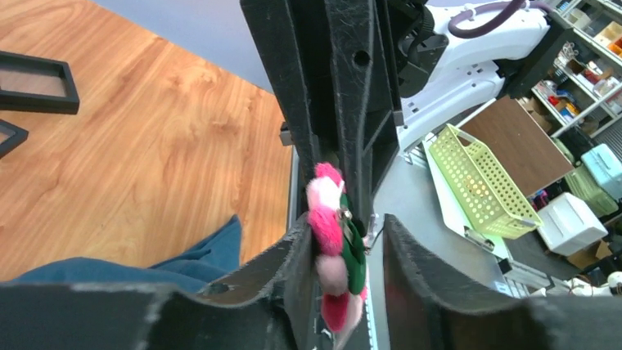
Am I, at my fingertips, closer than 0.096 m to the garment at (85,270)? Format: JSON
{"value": false}
